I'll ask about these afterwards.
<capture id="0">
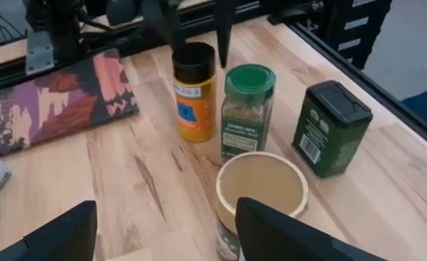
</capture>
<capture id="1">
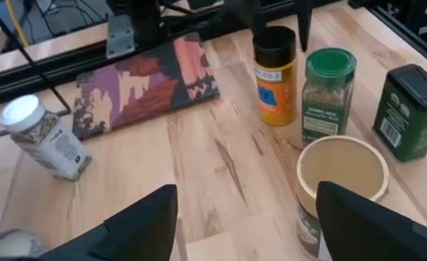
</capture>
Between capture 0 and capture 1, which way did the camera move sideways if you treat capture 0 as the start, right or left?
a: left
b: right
a
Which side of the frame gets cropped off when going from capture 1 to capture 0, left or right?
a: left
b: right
a
